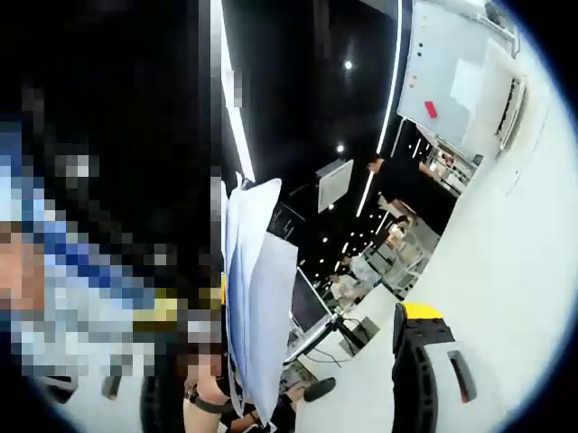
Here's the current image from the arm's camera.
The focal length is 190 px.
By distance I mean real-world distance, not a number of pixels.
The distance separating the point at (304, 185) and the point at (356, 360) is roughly 303 cm.
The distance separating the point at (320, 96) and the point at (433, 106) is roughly 199 cm.
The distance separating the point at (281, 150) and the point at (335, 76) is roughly 146 cm.
